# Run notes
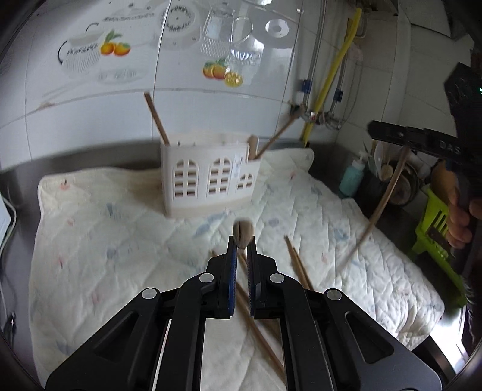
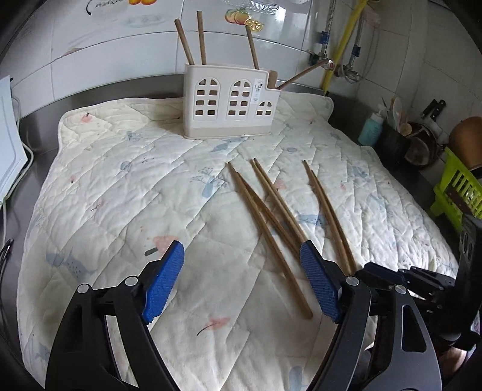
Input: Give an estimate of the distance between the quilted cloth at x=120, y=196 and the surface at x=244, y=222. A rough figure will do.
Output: 165 millimetres
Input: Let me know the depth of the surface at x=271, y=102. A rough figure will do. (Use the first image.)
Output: 444 millimetres
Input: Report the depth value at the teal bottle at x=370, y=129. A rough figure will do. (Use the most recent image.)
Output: 473 millimetres
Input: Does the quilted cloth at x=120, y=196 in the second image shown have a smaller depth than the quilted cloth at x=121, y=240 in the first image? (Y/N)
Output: Y
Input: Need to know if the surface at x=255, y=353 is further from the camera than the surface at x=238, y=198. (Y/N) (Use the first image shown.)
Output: N
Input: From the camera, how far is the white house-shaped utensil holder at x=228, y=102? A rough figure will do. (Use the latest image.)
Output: 308 millimetres
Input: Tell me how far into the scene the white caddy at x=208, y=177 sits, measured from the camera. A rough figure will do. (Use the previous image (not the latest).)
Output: 316 millimetres
